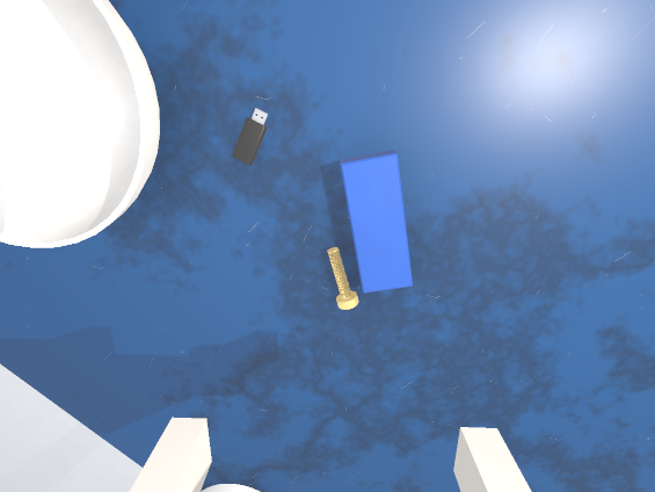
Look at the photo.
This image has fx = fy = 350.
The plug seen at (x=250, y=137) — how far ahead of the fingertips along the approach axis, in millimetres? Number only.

127

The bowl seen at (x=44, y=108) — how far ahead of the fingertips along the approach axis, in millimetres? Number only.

130

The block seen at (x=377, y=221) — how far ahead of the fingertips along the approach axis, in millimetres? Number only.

113

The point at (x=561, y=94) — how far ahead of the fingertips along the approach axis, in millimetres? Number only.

127

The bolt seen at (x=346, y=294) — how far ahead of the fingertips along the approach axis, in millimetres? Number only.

126

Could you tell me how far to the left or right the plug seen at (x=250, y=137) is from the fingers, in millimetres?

left 52

